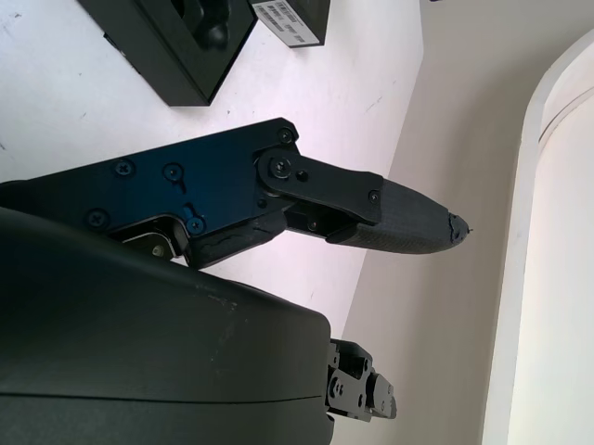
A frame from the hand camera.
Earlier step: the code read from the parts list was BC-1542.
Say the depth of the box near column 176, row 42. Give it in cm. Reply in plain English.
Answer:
Depth: 20.2 centimeters.
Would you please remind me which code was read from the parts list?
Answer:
BC-1542
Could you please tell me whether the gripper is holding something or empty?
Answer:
It looks empty.
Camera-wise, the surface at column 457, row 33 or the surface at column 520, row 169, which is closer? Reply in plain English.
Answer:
That's the surface at column 520, row 169.
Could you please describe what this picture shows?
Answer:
A black robotic gripper is seen close up over a white surface, with dark box-like objects at the top and a pale curved structure on the right.
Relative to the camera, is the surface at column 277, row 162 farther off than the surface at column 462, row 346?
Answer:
nope
